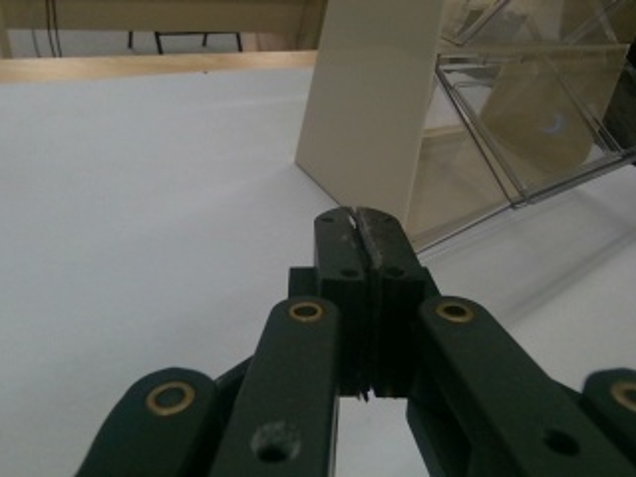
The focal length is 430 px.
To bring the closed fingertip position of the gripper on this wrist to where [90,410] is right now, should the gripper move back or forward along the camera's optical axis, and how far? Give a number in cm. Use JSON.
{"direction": "forward", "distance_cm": 6.6}

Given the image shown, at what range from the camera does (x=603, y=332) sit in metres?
0.286

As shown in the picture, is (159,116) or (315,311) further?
(159,116)

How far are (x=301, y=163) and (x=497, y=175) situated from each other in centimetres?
16.5

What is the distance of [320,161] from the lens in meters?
0.327

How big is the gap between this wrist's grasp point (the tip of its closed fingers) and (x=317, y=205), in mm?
209

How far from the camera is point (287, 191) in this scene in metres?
0.326

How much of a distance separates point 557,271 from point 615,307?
43mm

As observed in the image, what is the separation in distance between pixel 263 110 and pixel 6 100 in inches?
8.36

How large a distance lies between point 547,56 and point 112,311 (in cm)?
32.1

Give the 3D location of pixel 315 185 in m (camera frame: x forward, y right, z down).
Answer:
(0.338, -0.003, -0.041)

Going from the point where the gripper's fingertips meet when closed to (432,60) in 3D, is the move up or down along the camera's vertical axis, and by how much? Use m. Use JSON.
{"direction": "up", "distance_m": 0.096}

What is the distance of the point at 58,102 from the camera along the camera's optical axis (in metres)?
0.351

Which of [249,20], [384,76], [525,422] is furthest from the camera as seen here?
[249,20]

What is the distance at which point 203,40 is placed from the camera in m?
2.284

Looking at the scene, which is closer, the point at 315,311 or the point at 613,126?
the point at 315,311

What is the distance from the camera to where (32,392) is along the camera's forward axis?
17.8cm

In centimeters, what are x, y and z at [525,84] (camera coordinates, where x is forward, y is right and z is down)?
(27.6, 13.2, -9.8)

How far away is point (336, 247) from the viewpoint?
9.6 cm

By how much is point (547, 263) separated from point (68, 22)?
154.6 cm

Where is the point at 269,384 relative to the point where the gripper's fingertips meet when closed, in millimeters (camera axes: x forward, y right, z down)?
(-53, -14, 18)

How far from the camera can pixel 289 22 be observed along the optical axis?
1.735 metres

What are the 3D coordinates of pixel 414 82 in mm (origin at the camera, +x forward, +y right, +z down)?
(242, 54, -87)

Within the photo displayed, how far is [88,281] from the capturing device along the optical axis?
0.226 metres

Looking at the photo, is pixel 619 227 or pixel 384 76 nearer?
pixel 384 76

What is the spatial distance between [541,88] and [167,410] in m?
0.309

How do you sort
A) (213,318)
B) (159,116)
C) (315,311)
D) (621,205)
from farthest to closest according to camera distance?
1. (621,205)
2. (159,116)
3. (213,318)
4. (315,311)
